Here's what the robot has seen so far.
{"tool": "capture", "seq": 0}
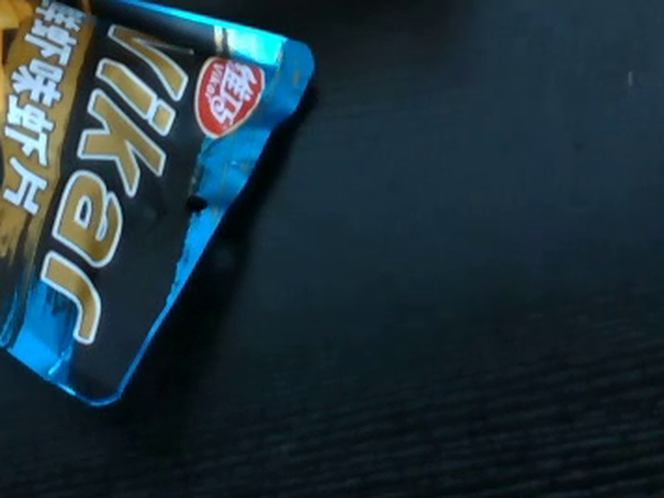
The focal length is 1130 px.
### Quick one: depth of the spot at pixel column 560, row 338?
Roughly 14.9 inches.

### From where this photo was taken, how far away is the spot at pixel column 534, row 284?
Roughly 15.1 inches.

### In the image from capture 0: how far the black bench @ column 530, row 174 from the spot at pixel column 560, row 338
Roughly 2.3 inches.

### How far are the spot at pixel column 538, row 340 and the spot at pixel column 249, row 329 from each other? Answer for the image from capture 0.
Roughly 3.8 inches.

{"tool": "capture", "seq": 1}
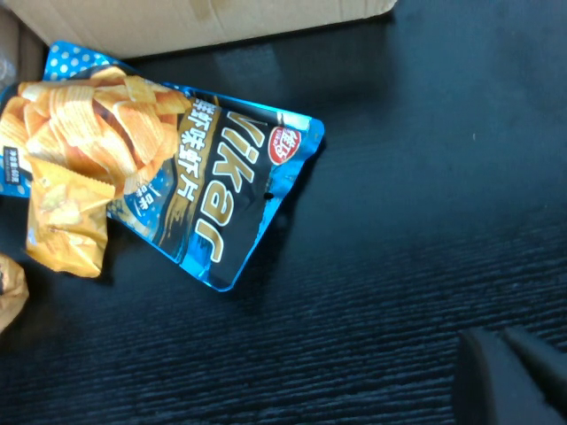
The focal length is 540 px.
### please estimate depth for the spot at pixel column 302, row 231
Roughly 15.4 inches.

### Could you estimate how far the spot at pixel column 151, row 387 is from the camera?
Roughly 14.9 inches.

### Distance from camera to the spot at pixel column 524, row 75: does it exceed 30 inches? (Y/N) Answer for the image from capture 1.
N.

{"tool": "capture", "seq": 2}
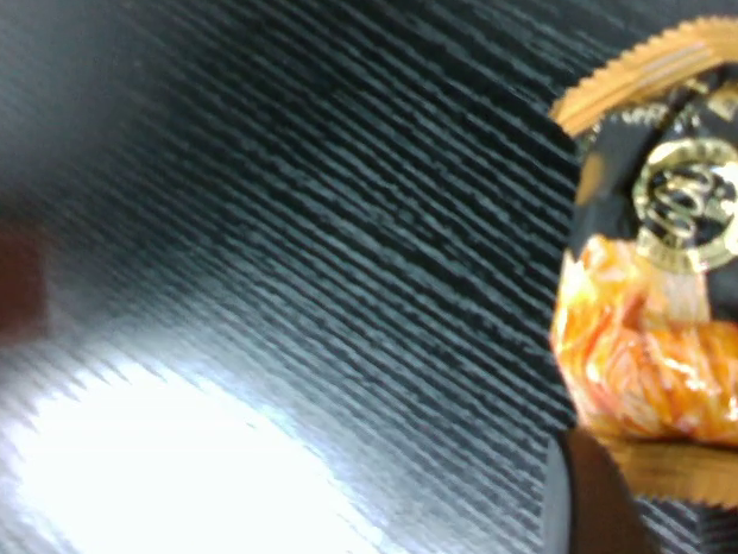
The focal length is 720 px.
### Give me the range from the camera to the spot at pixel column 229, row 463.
Roughly 6.4 inches.

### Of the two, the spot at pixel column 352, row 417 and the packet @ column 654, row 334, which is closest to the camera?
The packet @ column 654, row 334.

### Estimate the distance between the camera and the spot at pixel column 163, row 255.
Roughly 6.4 inches.

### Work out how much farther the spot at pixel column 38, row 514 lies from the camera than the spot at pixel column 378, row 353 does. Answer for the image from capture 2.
Roughly 1.1 inches.

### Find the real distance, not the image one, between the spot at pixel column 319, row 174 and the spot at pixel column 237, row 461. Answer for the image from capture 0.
Roughly 4.1 inches.

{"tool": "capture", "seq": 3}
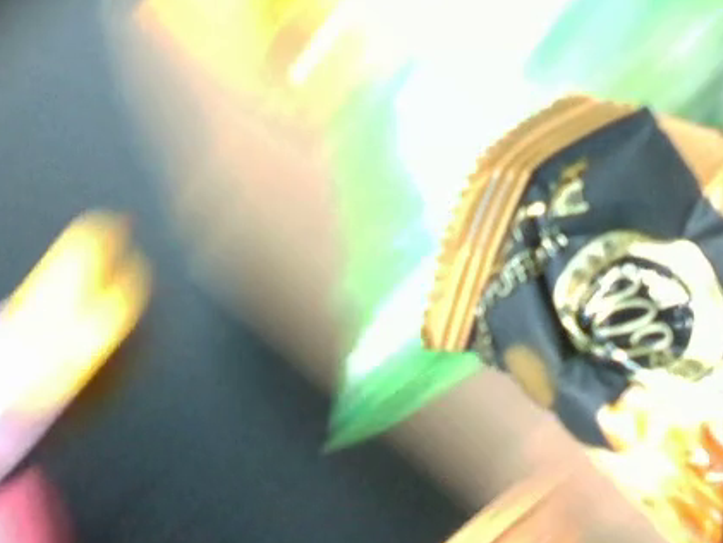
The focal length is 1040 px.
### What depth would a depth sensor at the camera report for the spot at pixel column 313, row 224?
Roughly 15.1 inches.

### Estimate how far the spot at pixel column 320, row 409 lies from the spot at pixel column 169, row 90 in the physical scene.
Roughly 6.7 inches.

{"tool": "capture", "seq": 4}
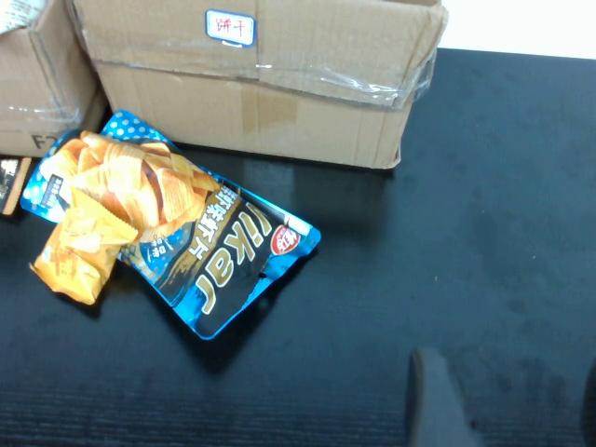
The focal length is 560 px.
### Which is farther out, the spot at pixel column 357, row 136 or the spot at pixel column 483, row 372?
The spot at pixel column 357, row 136.

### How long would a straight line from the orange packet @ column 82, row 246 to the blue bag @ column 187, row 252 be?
Roughly 3.3 inches.

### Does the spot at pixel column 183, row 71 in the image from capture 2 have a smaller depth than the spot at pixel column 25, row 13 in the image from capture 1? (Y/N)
Y.

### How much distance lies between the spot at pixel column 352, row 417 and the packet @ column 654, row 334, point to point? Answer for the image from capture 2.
Roughly 2.6 inches.

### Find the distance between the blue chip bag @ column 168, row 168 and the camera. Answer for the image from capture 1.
Roughly 14.8 inches.

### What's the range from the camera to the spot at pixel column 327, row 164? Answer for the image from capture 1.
Roughly 15.9 inches.

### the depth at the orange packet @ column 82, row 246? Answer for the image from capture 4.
Roughly 18.0 inches.

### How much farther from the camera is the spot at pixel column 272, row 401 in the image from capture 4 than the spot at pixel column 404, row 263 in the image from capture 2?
11.4 inches.

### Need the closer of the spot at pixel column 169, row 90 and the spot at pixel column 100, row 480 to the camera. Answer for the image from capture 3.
The spot at pixel column 100, row 480.

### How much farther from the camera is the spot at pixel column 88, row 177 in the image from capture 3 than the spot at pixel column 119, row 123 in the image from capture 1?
2.9 inches.

